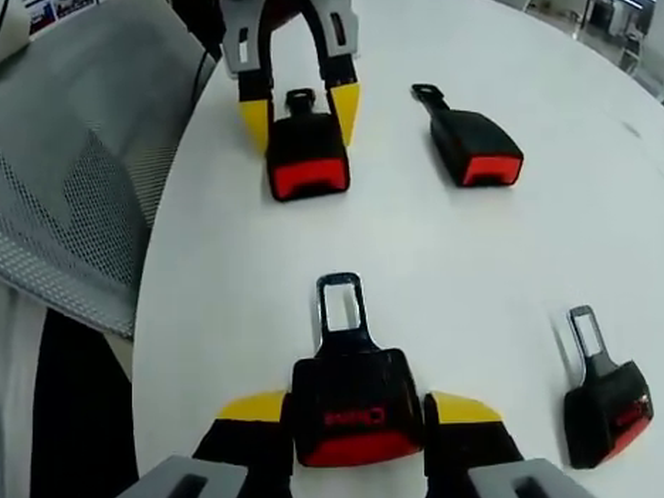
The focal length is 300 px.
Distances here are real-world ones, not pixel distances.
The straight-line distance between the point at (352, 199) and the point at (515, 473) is 17.5 centimeters.
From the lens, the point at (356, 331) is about 13.8 centimeters away.
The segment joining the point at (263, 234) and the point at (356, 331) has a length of 8.5 centimeters.
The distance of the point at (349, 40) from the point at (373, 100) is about 11.1 centimeters.
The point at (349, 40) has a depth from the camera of 17.5 centimeters.
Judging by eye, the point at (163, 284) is 16.6 centimeters from the camera.
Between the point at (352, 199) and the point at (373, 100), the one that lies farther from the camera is the point at (373, 100).
